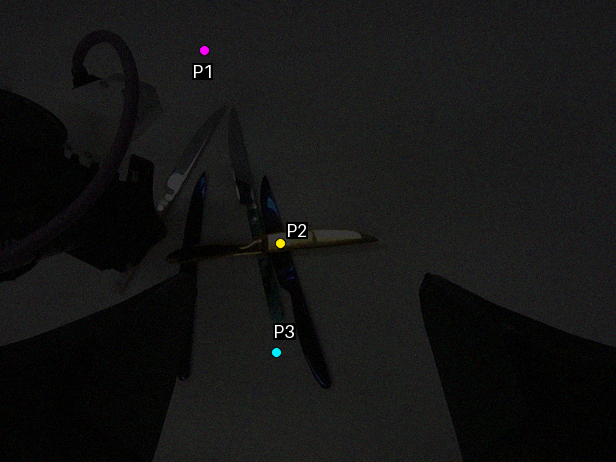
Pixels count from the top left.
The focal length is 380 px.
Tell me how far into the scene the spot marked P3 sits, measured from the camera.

0.362 m

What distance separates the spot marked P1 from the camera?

0.431 m

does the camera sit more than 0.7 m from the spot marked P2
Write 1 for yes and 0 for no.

0

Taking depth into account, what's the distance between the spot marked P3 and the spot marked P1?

0.342 m

